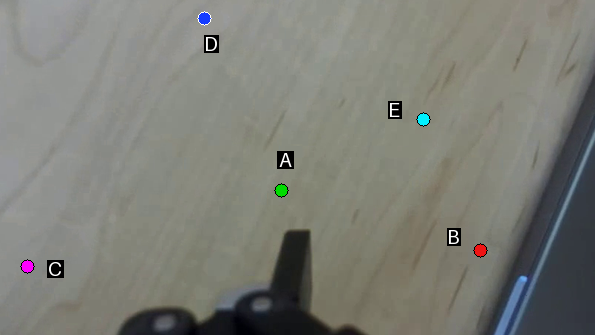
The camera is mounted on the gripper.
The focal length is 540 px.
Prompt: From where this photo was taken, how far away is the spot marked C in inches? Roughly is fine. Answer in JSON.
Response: {"estimate_in": 6}

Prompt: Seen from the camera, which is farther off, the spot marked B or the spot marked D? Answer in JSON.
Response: {"estimate": "spot marked B"}

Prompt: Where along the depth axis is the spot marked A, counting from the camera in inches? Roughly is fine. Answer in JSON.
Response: {"estimate_in": 7}

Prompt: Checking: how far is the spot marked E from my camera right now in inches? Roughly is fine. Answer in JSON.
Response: {"estimate_in": 8}

